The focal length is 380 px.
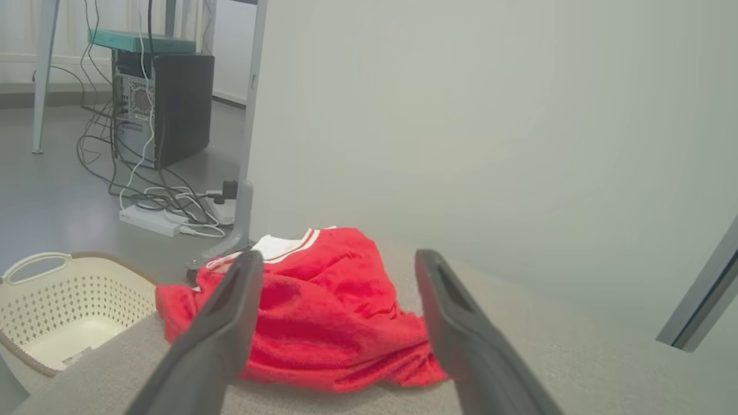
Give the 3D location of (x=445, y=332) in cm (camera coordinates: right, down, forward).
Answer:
(1.6, 2.6, 8.0)

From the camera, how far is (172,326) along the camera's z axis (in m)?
0.283

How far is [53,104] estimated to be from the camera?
2.110m

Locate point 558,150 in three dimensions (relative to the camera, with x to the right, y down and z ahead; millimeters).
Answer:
(336, -101, 708)

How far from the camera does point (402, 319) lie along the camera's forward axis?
0.949 ft

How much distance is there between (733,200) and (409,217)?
54.4 centimetres

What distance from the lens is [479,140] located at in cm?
75.5

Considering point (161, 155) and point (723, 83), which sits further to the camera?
point (161, 155)

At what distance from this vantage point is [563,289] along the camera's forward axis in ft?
2.488

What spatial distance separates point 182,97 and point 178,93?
0.130ft

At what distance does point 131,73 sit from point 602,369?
1.702 m

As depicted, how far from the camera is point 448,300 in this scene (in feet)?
0.278

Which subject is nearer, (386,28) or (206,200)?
(386,28)

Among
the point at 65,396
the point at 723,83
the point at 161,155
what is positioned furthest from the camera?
the point at 161,155

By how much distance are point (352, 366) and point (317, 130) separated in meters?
0.700

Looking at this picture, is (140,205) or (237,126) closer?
(140,205)

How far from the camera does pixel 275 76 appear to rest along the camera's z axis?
888 millimetres

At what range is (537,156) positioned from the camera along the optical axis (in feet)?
2.376

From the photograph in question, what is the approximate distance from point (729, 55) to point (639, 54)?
0.388 feet

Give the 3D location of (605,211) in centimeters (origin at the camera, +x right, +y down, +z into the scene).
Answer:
(41.8, 0.7, 70.2)

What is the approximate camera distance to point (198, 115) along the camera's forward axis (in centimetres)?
190.9

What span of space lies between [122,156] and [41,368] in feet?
4.456

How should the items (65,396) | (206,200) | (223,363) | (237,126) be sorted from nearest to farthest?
(223,363), (65,396), (206,200), (237,126)
